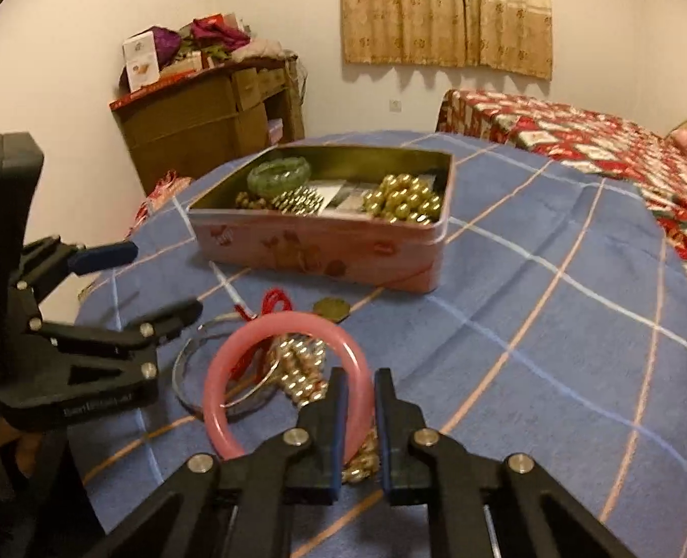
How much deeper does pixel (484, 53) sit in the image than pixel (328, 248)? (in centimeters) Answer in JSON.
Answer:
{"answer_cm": 129.8}
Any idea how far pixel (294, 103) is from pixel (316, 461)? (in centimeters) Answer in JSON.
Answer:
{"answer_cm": 214.6}
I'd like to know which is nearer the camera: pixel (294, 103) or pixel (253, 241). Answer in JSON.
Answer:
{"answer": "pixel (253, 241)"}
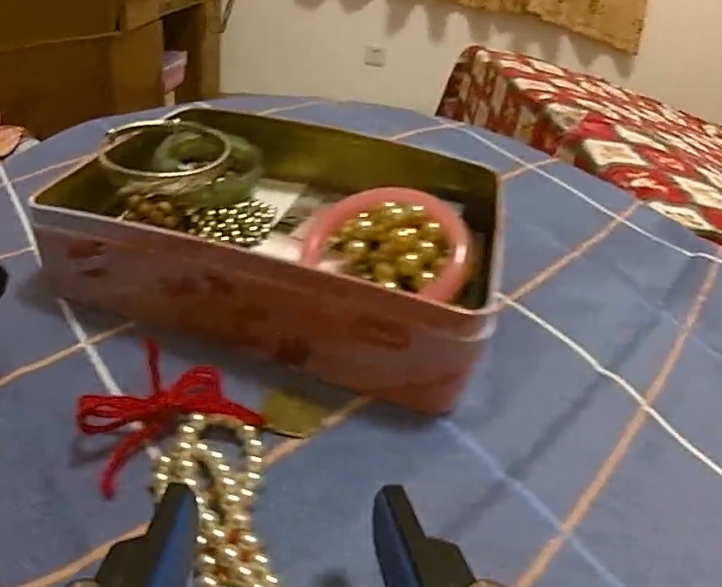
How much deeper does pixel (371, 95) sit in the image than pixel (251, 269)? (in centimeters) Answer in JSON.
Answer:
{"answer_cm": 205.1}
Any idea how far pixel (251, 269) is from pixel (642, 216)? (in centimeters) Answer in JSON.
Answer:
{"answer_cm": 34.4}
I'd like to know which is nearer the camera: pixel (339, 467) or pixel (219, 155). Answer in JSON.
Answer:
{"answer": "pixel (339, 467)"}
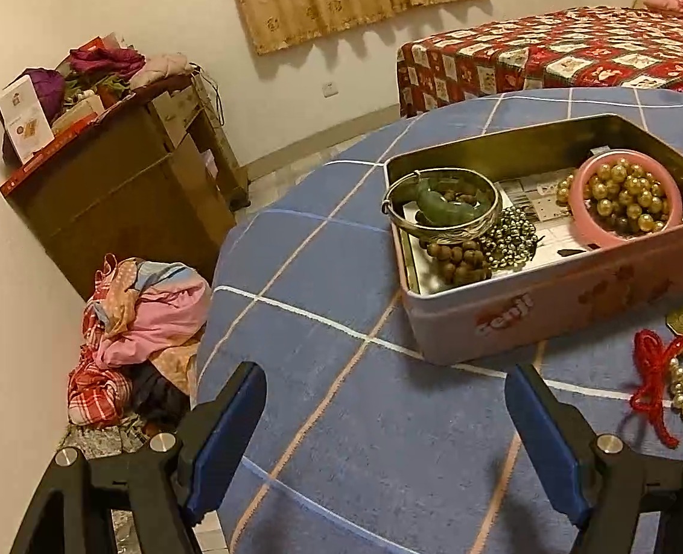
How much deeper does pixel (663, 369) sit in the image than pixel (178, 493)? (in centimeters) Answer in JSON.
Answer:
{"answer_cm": 4.7}
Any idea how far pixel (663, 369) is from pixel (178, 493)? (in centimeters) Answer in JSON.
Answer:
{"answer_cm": 17.9}
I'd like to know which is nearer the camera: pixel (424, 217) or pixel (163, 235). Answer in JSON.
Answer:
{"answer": "pixel (424, 217)"}
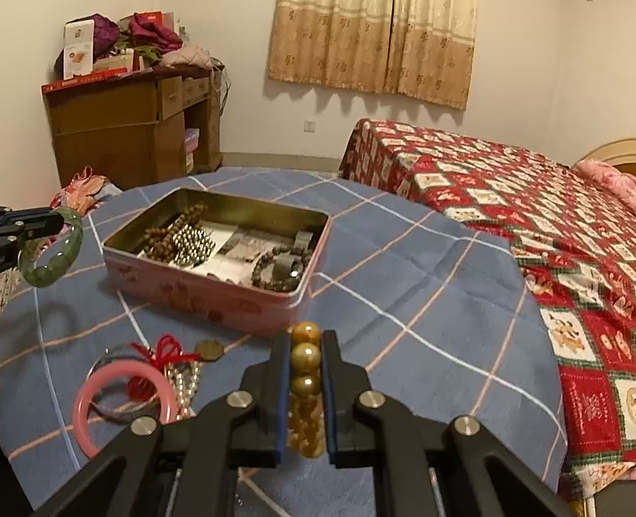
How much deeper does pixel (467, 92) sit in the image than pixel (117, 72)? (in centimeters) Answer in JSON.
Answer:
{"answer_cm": 105.8}
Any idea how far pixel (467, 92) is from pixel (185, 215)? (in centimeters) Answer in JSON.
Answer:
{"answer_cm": 242.9}
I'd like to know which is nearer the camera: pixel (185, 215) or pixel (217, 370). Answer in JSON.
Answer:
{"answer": "pixel (217, 370)"}
